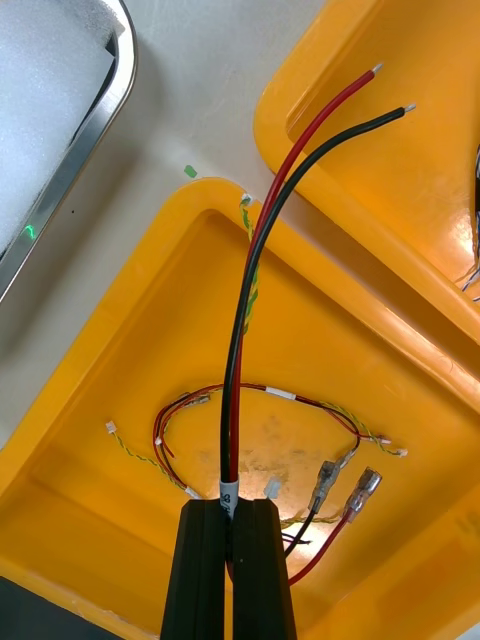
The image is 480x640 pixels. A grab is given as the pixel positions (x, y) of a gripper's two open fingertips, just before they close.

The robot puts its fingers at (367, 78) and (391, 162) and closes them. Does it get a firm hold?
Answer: Yes

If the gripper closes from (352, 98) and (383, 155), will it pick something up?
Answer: Yes

